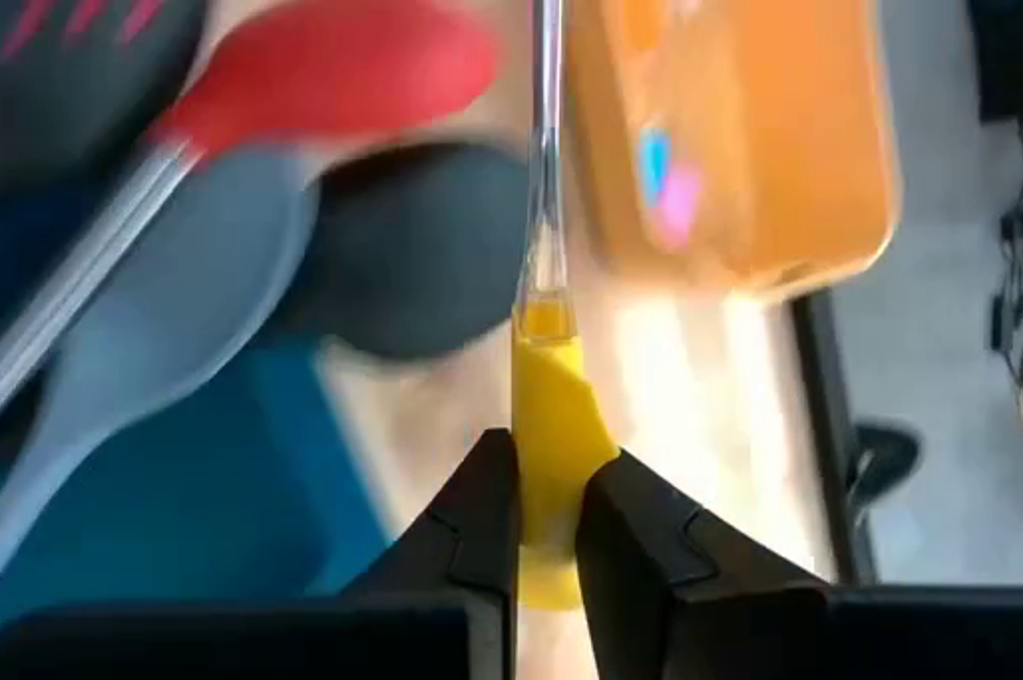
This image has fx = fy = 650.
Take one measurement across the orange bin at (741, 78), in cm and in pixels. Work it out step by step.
Physical size ≈ 15.8 cm
Opposite edges: (576, 149), (892, 149)
Apparent size = 892 − 576 = 316 px
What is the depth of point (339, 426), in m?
0.27
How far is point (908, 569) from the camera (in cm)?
203.1
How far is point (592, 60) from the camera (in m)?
0.29
